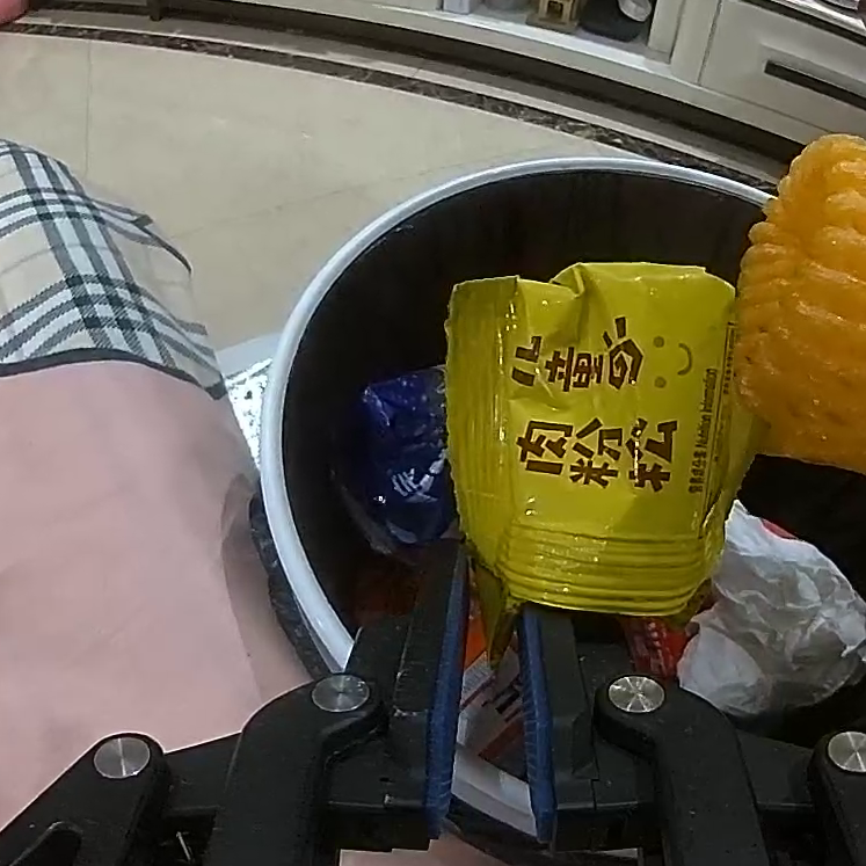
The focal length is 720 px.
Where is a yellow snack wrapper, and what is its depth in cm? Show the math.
Location: (597, 428)
Opposite edges: (598, 263), (612, 614)
Apparent size = sqrt((612 - 598)^2 + (614 - 263)^2) = 351 px
Physical size: about 4.8 cm
Depth = focal length * physical size / apparent size = 720 * 4.8 / 351 = 9.8 cm
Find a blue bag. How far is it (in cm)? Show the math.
Location: (406, 468)
Opposite edges: (385, 379), (400, 560)
Apparent size = sqrt((400 - 385)^2 + (560 - 379)^2) = 182 px
Physical size: about 4.8 cm
Depth = focal length * physical size / apparent size = 720 * 4.8 / 182 = 19.0 cm
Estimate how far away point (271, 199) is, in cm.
97.4
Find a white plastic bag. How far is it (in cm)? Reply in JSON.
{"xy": [777, 619], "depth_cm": 19.4}
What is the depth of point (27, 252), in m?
0.218
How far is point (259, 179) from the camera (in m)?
1.001
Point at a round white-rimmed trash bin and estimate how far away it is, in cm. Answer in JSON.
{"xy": [301, 358], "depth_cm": 16.3}
